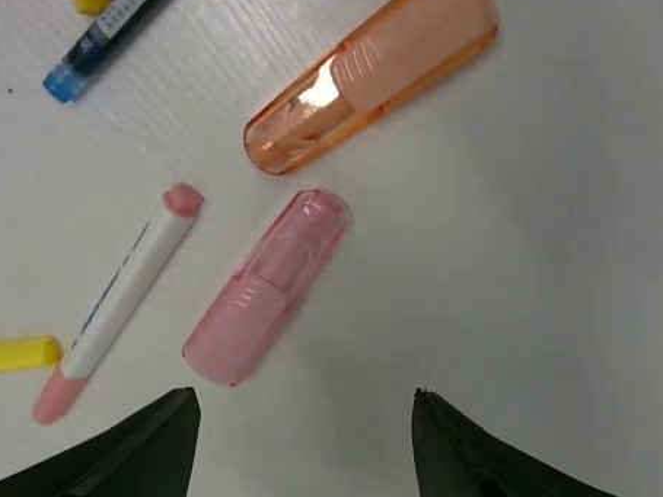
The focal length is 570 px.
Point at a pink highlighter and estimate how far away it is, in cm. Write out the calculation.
Position in the image: (267, 286)
Edge pixels: (205, 377), (333, 194)
Size in the image = √((333 − 205)² + (377 − 194)²) = 223 px
Actual size ≈ 8.6 cm
Depth = focal length × actual size ÷ size in the image = 570 × 8.6 ÷ 223 = 22.0 cm
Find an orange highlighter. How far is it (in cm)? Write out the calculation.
Position in the image: (372, 75)
Edge pixels: (346, 37), (392, 110)
Size in the image = √((392 − 346)² + (110 − 37)²) = 86 px
Actual size ≈ 2.5 cm
Depth = focal length × actual size ÷ size in the image = 570 × 2.5 ÷ 86 = 16.6 cm
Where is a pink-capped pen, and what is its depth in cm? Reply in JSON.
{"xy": [117, 305], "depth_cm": 21.9}
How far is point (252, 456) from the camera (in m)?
0.254
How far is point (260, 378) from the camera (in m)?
0.235
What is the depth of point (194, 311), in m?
0.223
